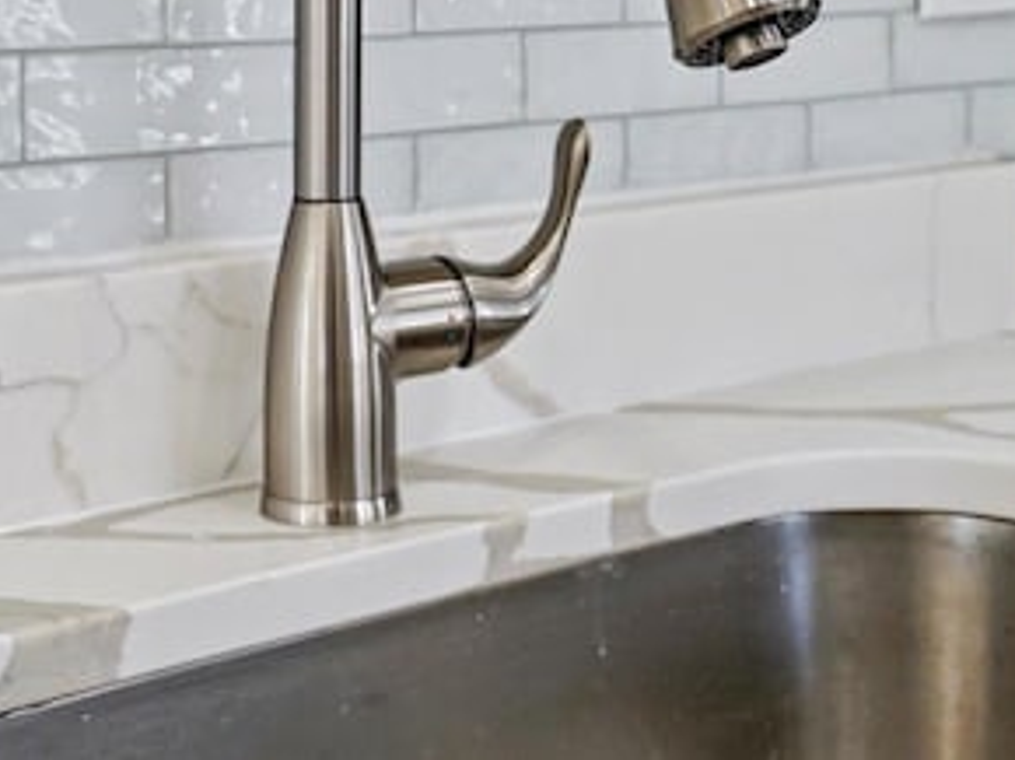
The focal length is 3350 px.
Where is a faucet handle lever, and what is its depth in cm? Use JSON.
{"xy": [533, 257], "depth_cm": 141.8}
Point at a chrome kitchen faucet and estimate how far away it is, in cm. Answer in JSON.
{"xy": [327, 211], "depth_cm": 137.6}
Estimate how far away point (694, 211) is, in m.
1.626
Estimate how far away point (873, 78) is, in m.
1.769
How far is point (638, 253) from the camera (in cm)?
160.2
